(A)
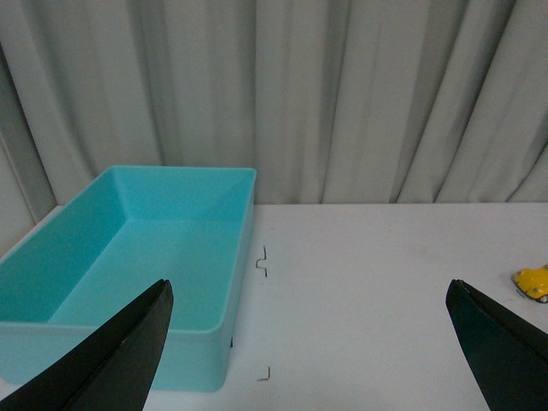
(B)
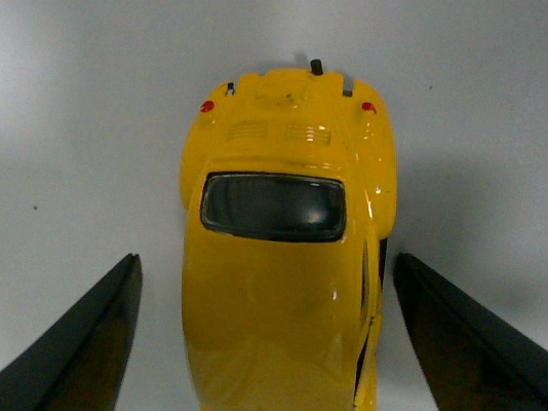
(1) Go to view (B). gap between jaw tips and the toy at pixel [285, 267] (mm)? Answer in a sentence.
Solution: The gap between the jaw tips and the toy at pixel [285, 267] is about 29 mm.
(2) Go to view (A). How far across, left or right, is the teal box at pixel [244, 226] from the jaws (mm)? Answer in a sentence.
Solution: Relative to the jaws, the side-to-side position of the teal box at pixel [244, 226] is 43 mm to the left.
